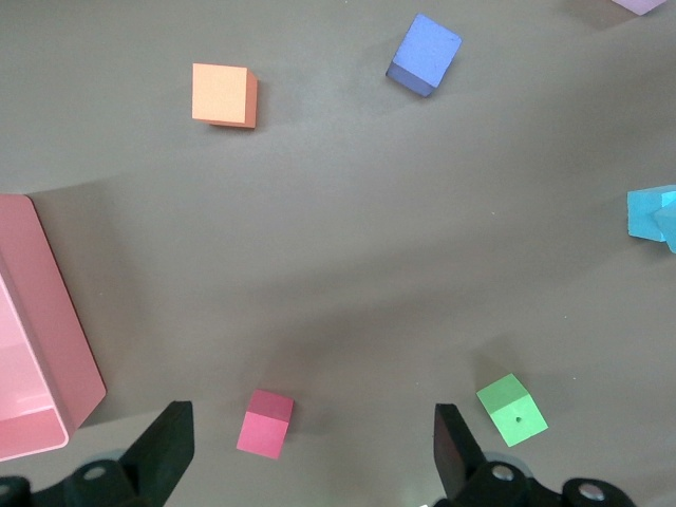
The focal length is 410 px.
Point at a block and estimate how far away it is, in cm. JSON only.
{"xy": [420, 62], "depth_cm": 45.6}
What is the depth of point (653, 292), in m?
0.575
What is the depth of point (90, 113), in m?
0.519
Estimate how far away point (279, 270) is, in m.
0.563
